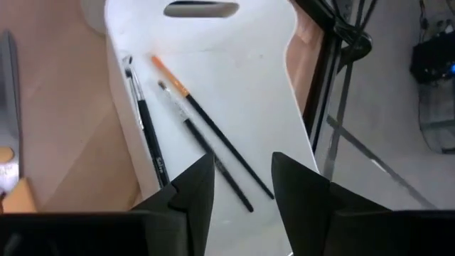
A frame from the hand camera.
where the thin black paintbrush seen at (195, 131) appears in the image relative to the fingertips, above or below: above
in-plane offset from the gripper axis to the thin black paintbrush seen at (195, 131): 38 mm left, 20 mm down
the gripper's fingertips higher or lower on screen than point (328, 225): higher
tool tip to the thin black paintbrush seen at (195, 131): 105 mm
